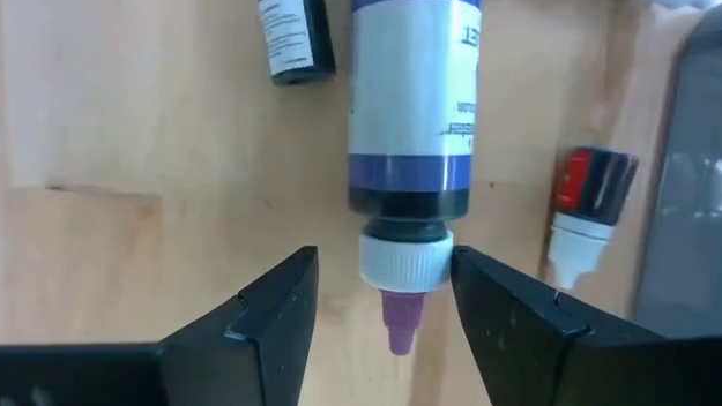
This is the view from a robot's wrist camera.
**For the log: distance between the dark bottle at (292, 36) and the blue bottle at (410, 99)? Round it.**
0.04 m.

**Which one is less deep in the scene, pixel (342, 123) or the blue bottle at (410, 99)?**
The blue bottle at (410, 99).

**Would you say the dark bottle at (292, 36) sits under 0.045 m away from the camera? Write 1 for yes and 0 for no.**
0

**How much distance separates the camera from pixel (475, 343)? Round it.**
0.09 m.

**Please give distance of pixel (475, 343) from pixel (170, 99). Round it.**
0.11 m.

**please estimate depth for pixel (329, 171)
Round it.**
0.13 m.

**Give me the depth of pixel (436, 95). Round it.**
0.09 m.

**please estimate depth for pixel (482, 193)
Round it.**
0.14 m.

